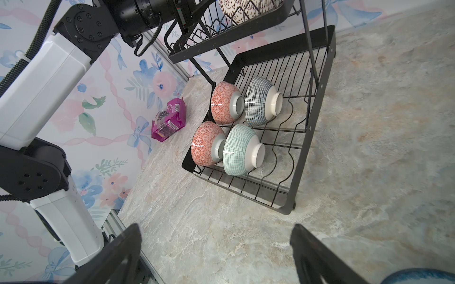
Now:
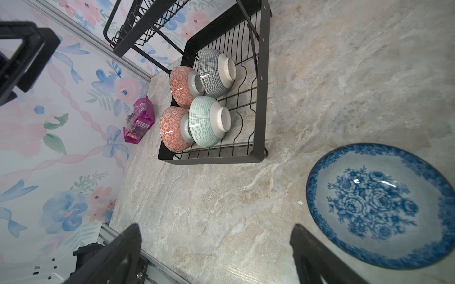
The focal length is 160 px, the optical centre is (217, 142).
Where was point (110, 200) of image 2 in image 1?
[123, 188]
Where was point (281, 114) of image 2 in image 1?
[339, 176]
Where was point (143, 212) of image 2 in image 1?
[155, 217]
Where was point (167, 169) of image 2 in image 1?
[189, 182]
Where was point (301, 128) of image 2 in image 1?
[363, 204]
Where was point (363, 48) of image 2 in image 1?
out of view
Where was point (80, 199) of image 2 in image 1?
[97, 181]
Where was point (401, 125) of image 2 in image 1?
out of view
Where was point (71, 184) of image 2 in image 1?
[93, 165]
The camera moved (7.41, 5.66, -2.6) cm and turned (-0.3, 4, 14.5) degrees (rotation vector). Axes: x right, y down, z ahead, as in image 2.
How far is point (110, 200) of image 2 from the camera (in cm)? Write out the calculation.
Match in image 1: (123, 188)
Lens distortion: small
Corrected for the turn = (123, 188) rotated by (0.3, -4, -14.5) degrees = (123, 213)
Shift in x = 123 − 110 = 13 px
Pixels from centre = 123 − 217 = -94 px
Depth = (focal length × move right − pixels from centre × move ahead) / shift = (160 × 7.41 − (-94) × (-2.6)) / 13 = (1185.6 − 244.4) / 13 = 941.2 / 13 = 72.4 cm
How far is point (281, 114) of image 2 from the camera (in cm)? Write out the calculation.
Match in image 1: (339, 176)
Lens distortion: small
Corrected for the turn = (339, 176) rotated by (0.3, -4, -14.5) degrees = (326, 145)
Shift in x = 326 − 281 = 45 px
Pixels from centre = 326 − 217 = 109 px
Depth = (focal length × move right − pixels from centre × move ahead) / shift = (160 × 7.41 − 109 × (-2.6)) / 45 = (1185.6 − (-283.4)) / 45 = 1469 / 45 = 32.6 cm
